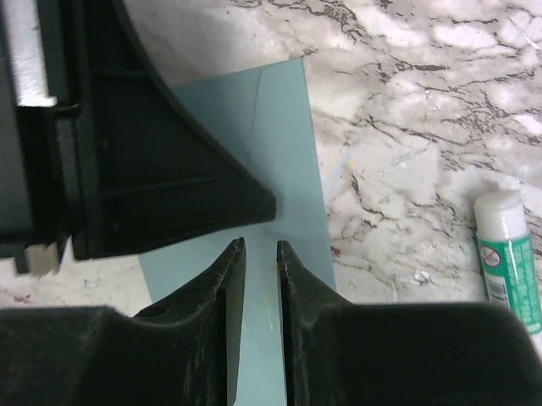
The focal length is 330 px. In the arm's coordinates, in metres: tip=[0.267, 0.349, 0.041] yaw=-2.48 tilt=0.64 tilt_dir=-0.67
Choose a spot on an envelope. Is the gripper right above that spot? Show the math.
Envelope: at (255, 110)
Going straight down, the gripper lands at: (271, 230)
Offset right in the picture: about -0.006 m
Offset up in the picture: about 0.061 m
Picture right, in the arm's axes = (cos(yaw), sin(yaw)) = (cos(-2.48), sin(-2.48)) = (-0.789, -0.614)
Picture up, in the arm's axes = (-sin(yaw), cos(yaw)) = (0.614, -0.789)
Move = offset right * picture right + offset up * picture up = -0.006 * (-0.789, -0.614) + 0.061 * (0.614, -0.789) = (0.042, -0.044) m
Target = tip + move = (0.267, 0.349) + (0.042, -0.044) = (0.309, 0.305) m
Distance to move = sqrt(0.042^2 + (-0.044)^2) = 0.061 m
Lined up (within 0.02 m)? 0.061 >= 0.02, so no
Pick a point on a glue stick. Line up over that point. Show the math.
Glue stick: at (505, 244)
Going straight down, the gripper lands at: (271, 230)
Offset right in the picture: about 0.102 m
Offset up in the picture: about 0.004 m
Picture right, in the arm's axes = (cos(yaw), sin(yaw)) = (cos(-2.48), sin(-2.48)) = (-0.789, -0.614)
Picture up, in the arm's axes = (-sin(yaw), cos(yaw)) = (0.614, -0.789)
Move = offset right * picture right + offset up * picture up = 0.102 * (-0.789, -0.614) + 0.004 * (0.614, -0.789) = (-0.078, -0.066) m
Target = tip + move = (0.267, 0.349) + (-0.078, -0.066) = (0.189, 0.283) m
Distance to move = sqrt((-0.078)^2 + (-0.066)^2) = 0.102 m
Already lined up (within 0.02 m)? 0.102 >= 0.02, so no
